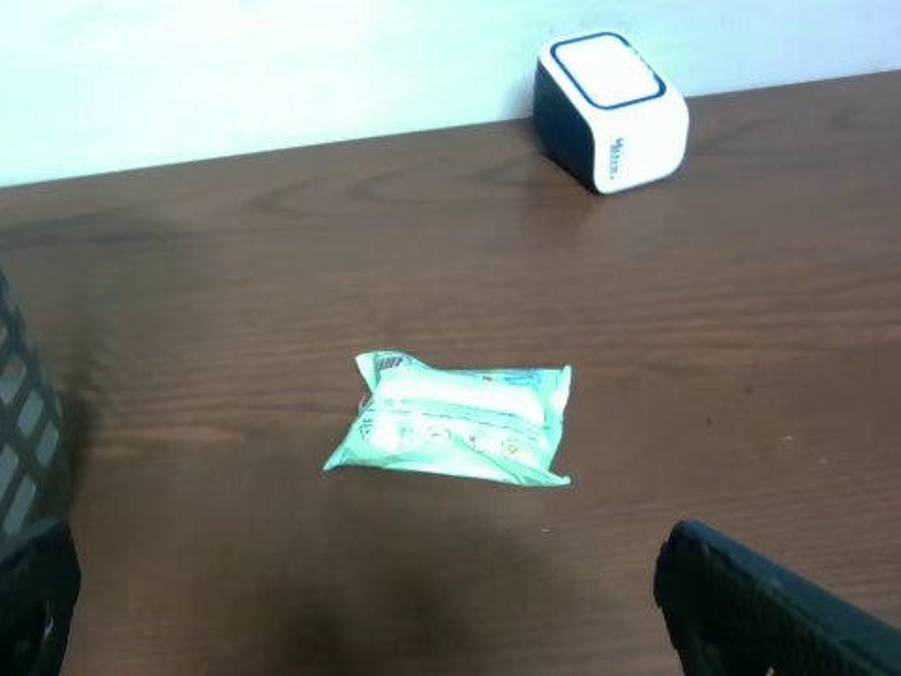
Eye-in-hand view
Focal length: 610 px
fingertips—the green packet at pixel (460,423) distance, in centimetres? 22.9 centimeters
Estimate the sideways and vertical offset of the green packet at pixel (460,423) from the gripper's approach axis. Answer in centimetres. 5.0 centimeters right, then 10.8 centimeters down
